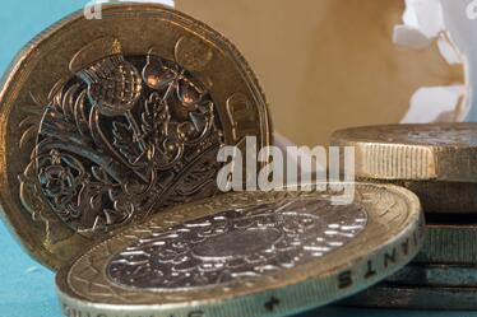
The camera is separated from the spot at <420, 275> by 122 mm.
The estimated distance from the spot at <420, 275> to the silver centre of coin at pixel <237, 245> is 15 mm.
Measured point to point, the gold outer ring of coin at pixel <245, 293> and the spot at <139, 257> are 16 mm apart.
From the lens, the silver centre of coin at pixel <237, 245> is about 120 mm away.
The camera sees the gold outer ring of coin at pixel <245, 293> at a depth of 109 mm.
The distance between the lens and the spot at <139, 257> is 122 mm.
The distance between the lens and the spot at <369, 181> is 129 mm.
